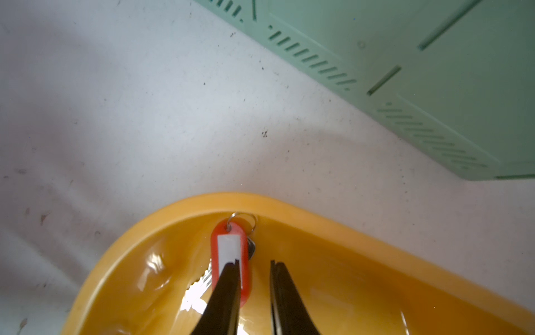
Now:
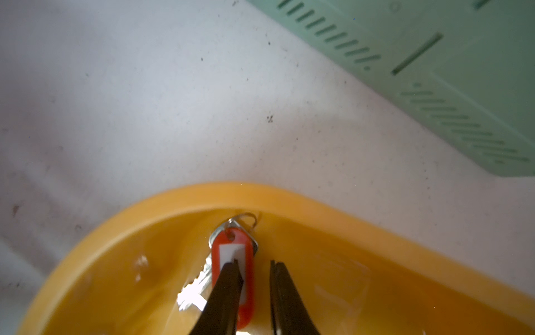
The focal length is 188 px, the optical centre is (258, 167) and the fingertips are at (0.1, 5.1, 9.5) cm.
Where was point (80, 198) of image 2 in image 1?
[99, 207]
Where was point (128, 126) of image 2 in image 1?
[141, 143]
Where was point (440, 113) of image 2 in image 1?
[411, 127]
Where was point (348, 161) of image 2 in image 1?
[334, 169]
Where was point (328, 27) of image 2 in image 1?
[311, 56]
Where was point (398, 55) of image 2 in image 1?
[370, 80]
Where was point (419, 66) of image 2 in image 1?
[388, 89]
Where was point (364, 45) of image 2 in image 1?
[342, 71]
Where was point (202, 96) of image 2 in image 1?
[204, 115]
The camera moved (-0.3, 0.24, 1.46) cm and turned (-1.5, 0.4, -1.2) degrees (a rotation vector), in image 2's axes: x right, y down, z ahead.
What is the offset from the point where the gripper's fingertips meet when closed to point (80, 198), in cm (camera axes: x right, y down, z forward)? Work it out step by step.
In image 1: (99, 207)
Lens distortion: small
With the camera's turn undone = (99, 207) rotated by (1.5, -0.4, 1.2) degrees = (97, 199)
Shift in x = 97 - 80 = 17 px
Pixels from centre = 97 - 258 = -161 px
Depth = (focal length × move right - pixels from centre × move ahead) / shift = (188 × (-0.3) - (-161) × 1.46) / 17 = (-56.4 - (-235.06)) / 17 = 178.66 / 17 = 10.5 cm
Right of the camera = (x - centre x) × depth / focal length = (80 - 258) × 10.5 / 188 = -9.9 cm
Down from the camera = (y - centre y) × depth / focal length = (198 - 167) × 10.5 / 188 = 1.7 cm
From the fingertips = (right, down, depth) - fingertips = (-9.9, 1.7, 10.5) - (0.1, 5.1, 9.5) = (-10.0, -3.4, 1.0) cm
Would closing now pinch that exact spot? no
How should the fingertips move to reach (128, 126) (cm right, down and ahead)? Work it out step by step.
In image 1: (141, 143)
Lens distortion: small
With the camera's turn undone = (141, 143) rotated by (1.5, -0.4, 1.2) degrees = (139, 135)
Shift in x = 139 - 128 = 11 px
Pixels from centre = 139 - 258 = -119 px
Depth = (focal length × move right - pixels from centre × move ahead) / shift = (188 × (-0.3) - (-119) × 1.46) / 11 = (-56.4 - (-173.74)) / 11 = 117.34 / 11 = 10.7 cm
Right of the camera ≈ -7.4 cm
Down from the camera ≈ -2.1 cm
From the fingertips = (right, down, depth) - fingertips = (-7.4, -2.1, 10.7) - (0.1, 5.1, 9.5) = (-7.5, -7.2, 1.2) cm
Would closing now pinch that exact spot? no
